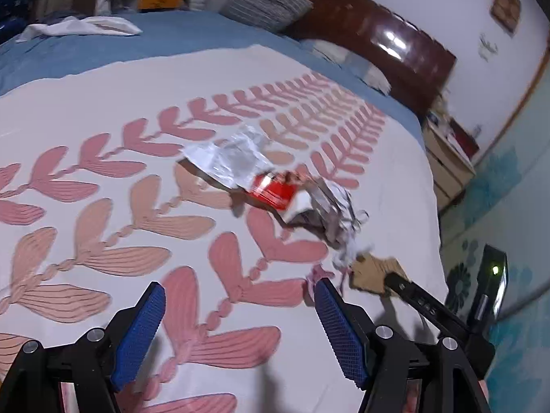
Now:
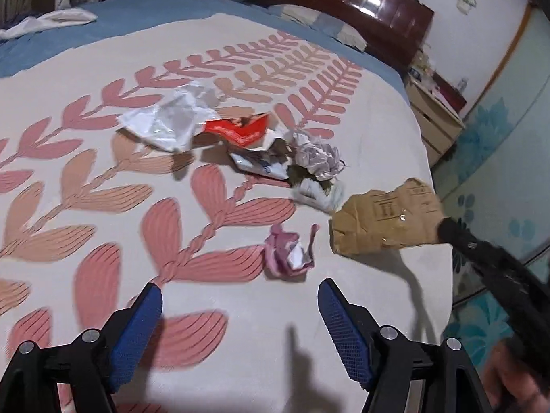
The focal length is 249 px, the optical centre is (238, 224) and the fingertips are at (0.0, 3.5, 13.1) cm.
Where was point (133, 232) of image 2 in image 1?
[203, 258]
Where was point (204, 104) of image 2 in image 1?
[257, 149]
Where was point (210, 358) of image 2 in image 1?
[265, 364]
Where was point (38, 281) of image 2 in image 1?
[117, 293]
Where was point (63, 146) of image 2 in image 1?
[126, 167]
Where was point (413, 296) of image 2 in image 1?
[417, 329]
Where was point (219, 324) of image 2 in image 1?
[274, 337]
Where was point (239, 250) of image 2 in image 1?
[287, 281]
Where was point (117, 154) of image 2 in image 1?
[180, 183]
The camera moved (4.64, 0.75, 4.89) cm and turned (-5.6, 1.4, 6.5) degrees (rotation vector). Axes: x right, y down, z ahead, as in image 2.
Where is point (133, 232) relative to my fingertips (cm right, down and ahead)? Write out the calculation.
Same point in image 1: (203, 258)
Lens distortion: too large to triangulate
Estimated depth ≈ 18.2 cm
Right of the camera ≈ -8.2 cm
Down from the camera ≈ 0.6 cm
From the fingertips = (right, down, depth) - fingertips = (-8.2, 0.6, 18.2) - (0.0, 3.5, 13.1) = (-8.2, -2.9, 5.1) cm
Between the fingers? no
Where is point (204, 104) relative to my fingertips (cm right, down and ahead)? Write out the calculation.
Same point in image 1: (257, 149)
Lens distortion: too large to triangulate
Estimated depth ≈ 27.0 cm
Right of the camera ≈ -4.1 cm
Down from the camera ≈ -14.3 cm
From the fingertips = (right, down, depth) - fingertips = (-4.1, -14.3, 27.0) - (0.0, 3.5, 13.1) = (-4.1, -17.8, 13.9) cm
Between the fingers? no
